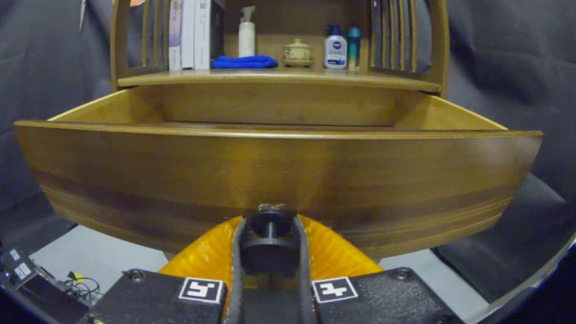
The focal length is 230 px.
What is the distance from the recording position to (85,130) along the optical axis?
13.0cm

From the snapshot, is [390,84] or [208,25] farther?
[208,25]

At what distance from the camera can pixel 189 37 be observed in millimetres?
421

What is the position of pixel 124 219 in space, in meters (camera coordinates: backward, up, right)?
(-0.172, -0.071, -0.150)

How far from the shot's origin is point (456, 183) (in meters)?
0.172

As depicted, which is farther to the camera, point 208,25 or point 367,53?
point 367,53

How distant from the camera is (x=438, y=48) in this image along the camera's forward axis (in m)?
0.276

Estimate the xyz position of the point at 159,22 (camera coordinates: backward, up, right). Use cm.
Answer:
(-36.7, 34.5, -28.8)

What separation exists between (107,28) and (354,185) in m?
1.266

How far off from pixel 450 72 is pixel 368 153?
3.042 feet

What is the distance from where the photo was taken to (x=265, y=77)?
1.015ft

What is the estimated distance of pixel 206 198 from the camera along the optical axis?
0.523 feet

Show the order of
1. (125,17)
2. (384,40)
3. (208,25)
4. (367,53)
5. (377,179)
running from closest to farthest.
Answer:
(377,179) → (125,17) → (208,25) → (384,40) → (367,53)

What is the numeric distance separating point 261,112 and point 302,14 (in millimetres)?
392

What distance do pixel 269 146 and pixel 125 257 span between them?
56.8cm

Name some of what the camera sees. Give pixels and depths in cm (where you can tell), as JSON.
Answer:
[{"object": "small tan lidded ceramic pot", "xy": [297, 52], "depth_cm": 52.2}, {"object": "folded blue cloth", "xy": [244, 61], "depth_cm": 46.9}, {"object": "white pump bottle", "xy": [247, 32], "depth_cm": 51.8}, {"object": "slim teal bottle", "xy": [354, 47], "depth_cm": 55.9}, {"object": "dark box", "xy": [22, 278]}, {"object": "counter", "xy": [278, 77], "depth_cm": 31.1}]

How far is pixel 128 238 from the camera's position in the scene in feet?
0.597

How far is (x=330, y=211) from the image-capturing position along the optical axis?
0.171 metres
